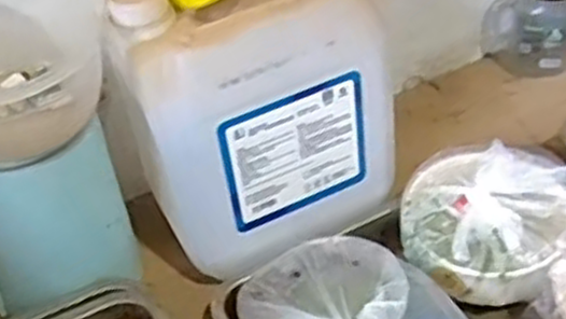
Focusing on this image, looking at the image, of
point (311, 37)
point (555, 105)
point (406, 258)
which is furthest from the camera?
point (555, 105)

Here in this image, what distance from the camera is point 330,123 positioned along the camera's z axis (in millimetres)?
743

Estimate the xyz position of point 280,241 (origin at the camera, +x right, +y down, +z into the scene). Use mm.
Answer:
(-3, 78, 784)

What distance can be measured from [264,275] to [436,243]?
15.9 cm

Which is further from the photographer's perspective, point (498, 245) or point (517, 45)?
point (517, 45)

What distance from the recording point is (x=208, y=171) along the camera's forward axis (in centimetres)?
71.9

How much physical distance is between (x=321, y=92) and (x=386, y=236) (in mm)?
188

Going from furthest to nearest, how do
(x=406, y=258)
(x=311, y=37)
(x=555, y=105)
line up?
(x=555, y=105)
(x=406, y=258)
(x=311, y=37)

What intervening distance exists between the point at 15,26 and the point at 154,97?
162 millimetres

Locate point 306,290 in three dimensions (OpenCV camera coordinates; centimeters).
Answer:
(2.0, 11.4, 72.1)

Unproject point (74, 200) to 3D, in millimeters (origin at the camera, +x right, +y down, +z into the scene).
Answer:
(-185, 37, 732)

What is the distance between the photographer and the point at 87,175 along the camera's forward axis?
0.727 m

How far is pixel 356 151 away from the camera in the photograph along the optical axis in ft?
2.554

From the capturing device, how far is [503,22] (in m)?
1.015

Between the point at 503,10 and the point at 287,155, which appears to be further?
the point at 503,10

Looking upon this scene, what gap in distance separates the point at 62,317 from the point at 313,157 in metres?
0.265

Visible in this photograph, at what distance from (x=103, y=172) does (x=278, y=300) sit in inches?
7.62

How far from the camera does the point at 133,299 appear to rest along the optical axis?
2.411 ft

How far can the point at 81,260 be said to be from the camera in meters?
0.769

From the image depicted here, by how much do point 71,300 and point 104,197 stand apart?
106 millimetres

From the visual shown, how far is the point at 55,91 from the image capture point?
710mm

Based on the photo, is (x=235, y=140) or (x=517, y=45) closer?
(x=235, y=140)

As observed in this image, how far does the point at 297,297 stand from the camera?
0.718 meters
